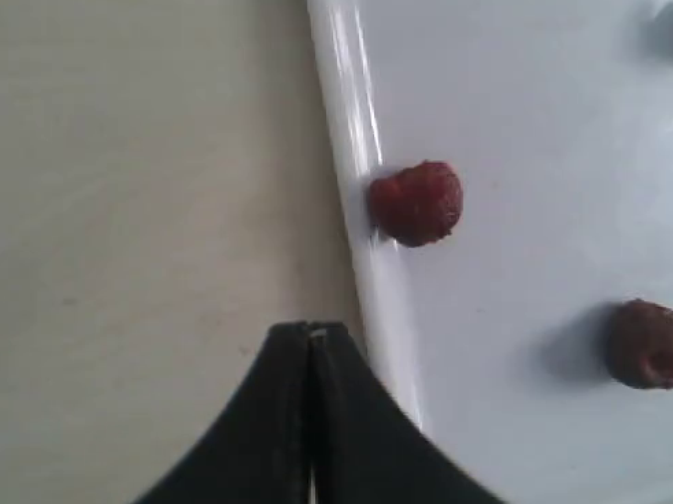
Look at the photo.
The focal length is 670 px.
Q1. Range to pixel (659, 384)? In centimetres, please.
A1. Maybe 23.4 cm.

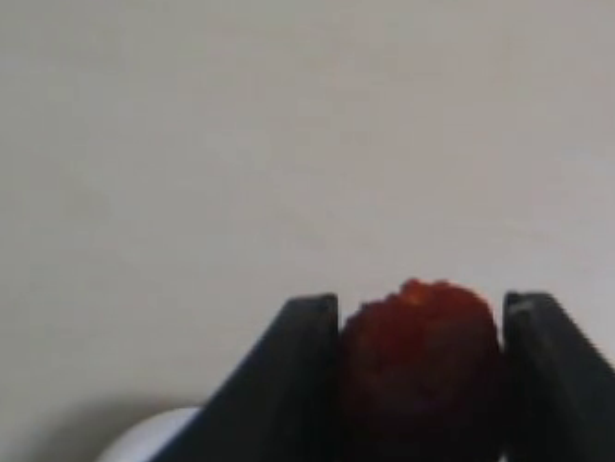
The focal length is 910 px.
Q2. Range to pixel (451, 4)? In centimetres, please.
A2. Maybe 33.4 cm.

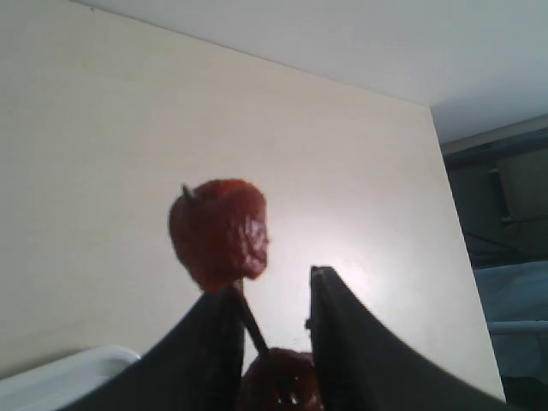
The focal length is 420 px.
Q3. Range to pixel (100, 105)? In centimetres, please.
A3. Maybe 27.5 cm.

